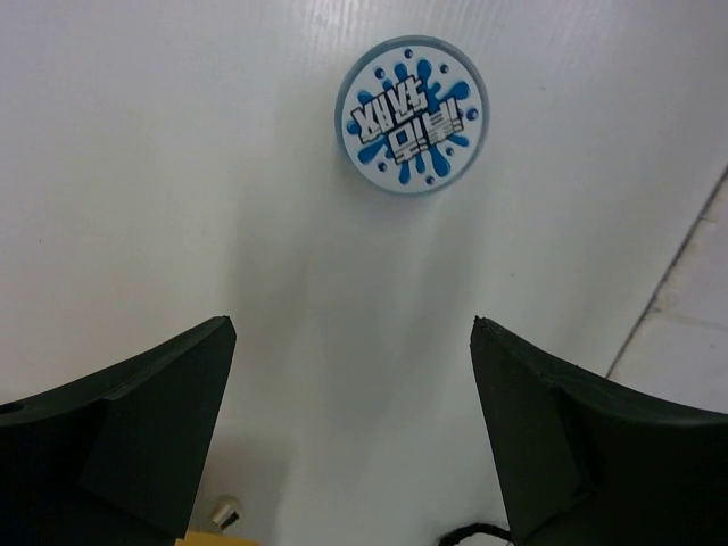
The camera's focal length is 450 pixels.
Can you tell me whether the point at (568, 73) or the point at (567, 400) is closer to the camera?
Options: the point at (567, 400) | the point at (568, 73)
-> the point at (567, 400)
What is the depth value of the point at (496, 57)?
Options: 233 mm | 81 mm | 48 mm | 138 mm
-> 233 mm
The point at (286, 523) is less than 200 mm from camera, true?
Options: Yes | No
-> No
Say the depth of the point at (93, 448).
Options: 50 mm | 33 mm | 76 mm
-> 76 mm
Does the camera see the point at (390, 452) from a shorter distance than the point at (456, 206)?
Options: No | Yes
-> No
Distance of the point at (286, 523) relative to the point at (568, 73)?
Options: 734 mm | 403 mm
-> 403 mm
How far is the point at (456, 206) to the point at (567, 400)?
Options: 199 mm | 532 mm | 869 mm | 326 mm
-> 199 mm
